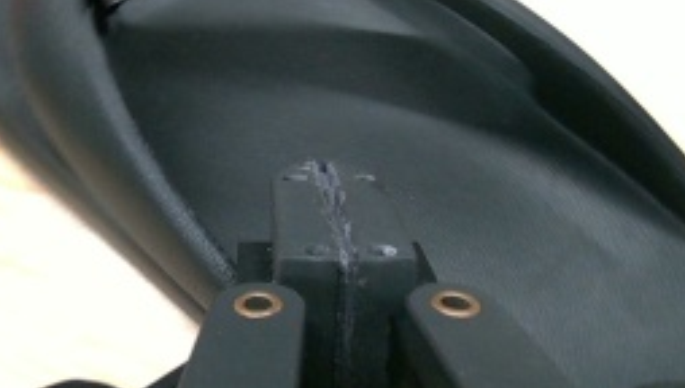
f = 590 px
Input: the camera and the spot at (x=486, y=98) more than 40 centimetres apart?
Output: no
Input: I need to know: is the spot at (x=492, y=98) over 8 centimetres from the camera?
Output: yes
Input: What's the distance to the spot at (x=287, y=260) from the camera position? Tell me briefly.
Output: From the lens, the spot at (x=287, y=260) is about 8.2 centimetres away.
